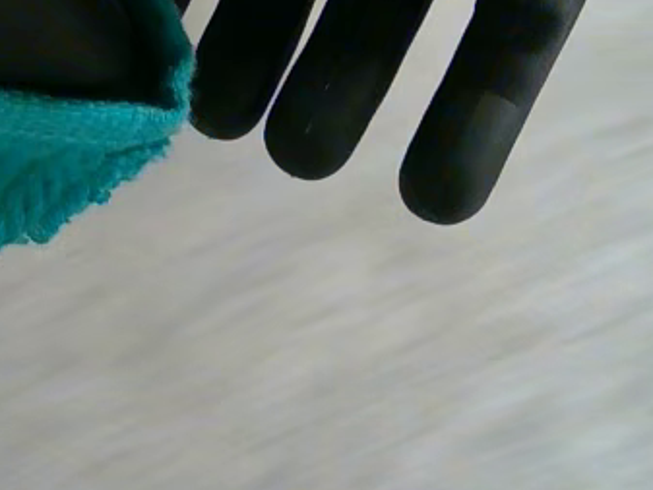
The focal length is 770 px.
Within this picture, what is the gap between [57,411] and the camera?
1.703ft

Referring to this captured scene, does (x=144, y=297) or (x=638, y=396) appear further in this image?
(x=638, y=396)

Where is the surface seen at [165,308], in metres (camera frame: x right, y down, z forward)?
(-0.116, 0.046, 0.542)

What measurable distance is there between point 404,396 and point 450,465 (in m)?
0.07

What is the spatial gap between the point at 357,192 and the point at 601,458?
12.43 inches

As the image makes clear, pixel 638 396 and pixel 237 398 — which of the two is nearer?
pixel 237 398

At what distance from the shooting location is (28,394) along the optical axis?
1.674 feet

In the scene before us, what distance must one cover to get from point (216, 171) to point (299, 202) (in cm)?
6.8

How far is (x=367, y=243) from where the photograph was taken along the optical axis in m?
0.60

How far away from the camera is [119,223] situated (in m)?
0.52

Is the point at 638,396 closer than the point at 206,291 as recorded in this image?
No

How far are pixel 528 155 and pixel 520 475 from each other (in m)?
0.26

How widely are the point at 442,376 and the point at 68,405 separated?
0.29m

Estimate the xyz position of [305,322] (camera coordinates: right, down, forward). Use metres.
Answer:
(-0.017, 0.058, 0.582)

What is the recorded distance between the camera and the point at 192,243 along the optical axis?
1.788 ft

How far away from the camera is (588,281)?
0.67 meters

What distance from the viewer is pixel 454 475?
639 millimetres

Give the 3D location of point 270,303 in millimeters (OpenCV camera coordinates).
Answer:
(-43, 43, 571)

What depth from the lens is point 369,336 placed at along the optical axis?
0.60 meters

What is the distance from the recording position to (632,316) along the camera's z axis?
27.18 inches

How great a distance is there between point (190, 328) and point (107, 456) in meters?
0.11
